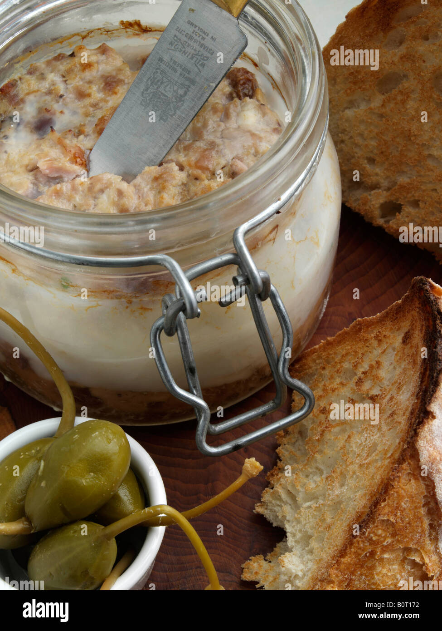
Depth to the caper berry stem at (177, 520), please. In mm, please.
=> It's about 270 mm away.
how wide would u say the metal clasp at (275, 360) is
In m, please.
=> Somewhere near 0.037 m.
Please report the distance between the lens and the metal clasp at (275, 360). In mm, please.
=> Close to 285 mm.
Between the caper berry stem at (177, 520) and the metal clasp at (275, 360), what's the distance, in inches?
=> I'd say 2.0 in.
